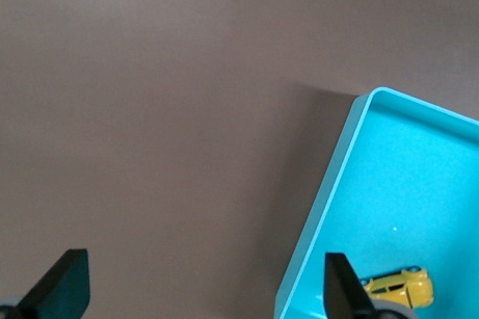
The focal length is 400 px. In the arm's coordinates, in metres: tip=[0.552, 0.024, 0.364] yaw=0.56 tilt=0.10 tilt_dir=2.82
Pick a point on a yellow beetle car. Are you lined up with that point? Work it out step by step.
Yellow beetle car: at (407, 287)
Going straight down, the gripper lands at: (243, 149)
Offset right in the image ≈ 0.204 m
Offset up in the image ≈ -0.173 m
Image right, in the arm's axes = (cos(yaw), sin(yaw)) = (cos(0.56), sin(0.56)) = (0.847, 0.531)
Image up, in the arm's axes = (-sin(yaw), cos(yaw)) = (-0.531, 0.847)
Move = offset right · image right + offset up · image up = 0.204 · (0.847, 0.531) + (-0.173) · (-0.531, 0.847) = (0.265, -0.038) m
Target = tip + move = (0.552, 0.024) + (0.265, -0.038) = (0.817, -0.014) m
Length of the move = √(0.265² + (-0.038)²) = 0.268 m
Lined up (within 0.02 m)? 0.268 ≥ 0.02, so no
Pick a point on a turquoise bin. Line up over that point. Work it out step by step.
Turquoise bin: at (431, 188)
Going straight down, the gripper lands at: (243, 149)
Offset right in the image ≈ 0.243 m
Offset up in the image ≈ -0.053 m
Image right, in the arm's axes = (cos(yaw), sin(yaw)) = (cos(0.56), sin(0.56)) = (0.847, 0.531)
Image up, in the arm's axes = (-sin(yaw), cos(yaw)) = (-0.531, 0.847)
Move = offset right · image right + offset up · image up = 0.243 · (0.847, 0.531) + (-0.053) · (-0.531, 0.847) = (0.234, 0.084) m
Target = tip + move = (0.552, 0.024) + (0.234, 0.084) = (0.786, 0.108) m
Length of the move = √(0.234² + 0.084²) = 0.249 m
Lined up before moving (within 0.02 m)? 0.249 ≥ 0.02, so no
